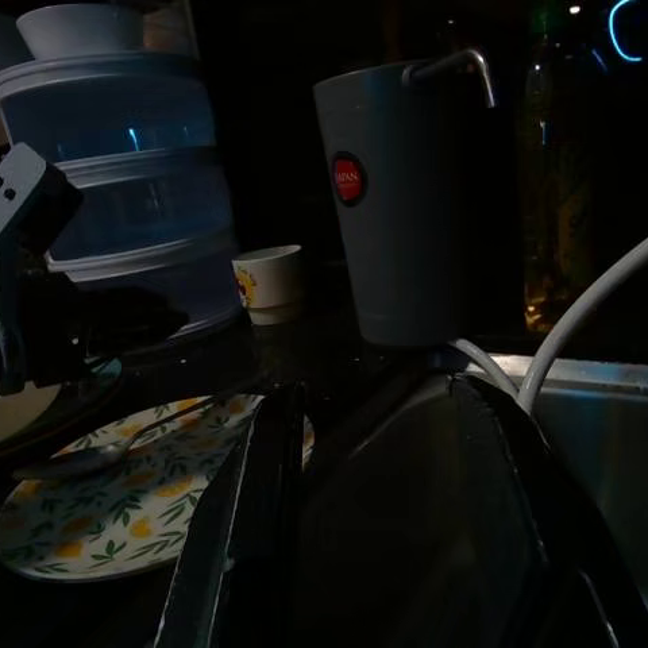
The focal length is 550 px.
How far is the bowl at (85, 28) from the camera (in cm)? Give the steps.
Physical span ≈ 12.3 cm
Edges: (22, 35), (142, 23)
Apparent span = √((142 - 22)² + (35 - 23)²) = 121 px
Distance from the camera = focal length · physical span / apparent span = 550 · 12.3 / 121 = 55.9 cm
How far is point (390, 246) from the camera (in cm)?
45.7
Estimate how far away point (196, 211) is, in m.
0.669
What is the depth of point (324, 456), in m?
0.365
